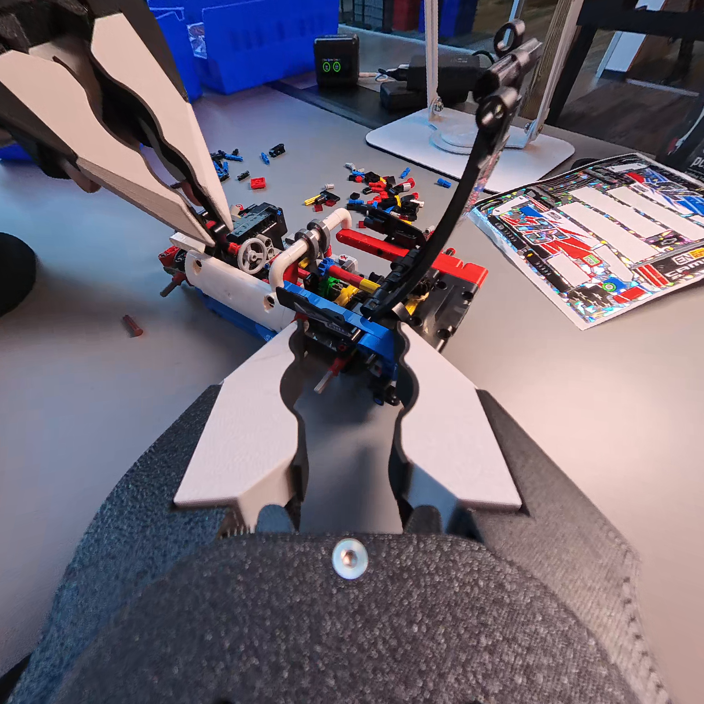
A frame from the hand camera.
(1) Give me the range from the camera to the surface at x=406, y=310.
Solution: About 0.148 metres
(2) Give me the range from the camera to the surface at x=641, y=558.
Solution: About 0.134 metres
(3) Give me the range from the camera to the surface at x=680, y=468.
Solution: About 0.155 metres
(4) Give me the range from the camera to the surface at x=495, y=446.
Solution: About 0.074 metres
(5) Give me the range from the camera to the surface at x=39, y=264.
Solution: About 0.272 metres
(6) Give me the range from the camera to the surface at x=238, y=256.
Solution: About 0.181 metres
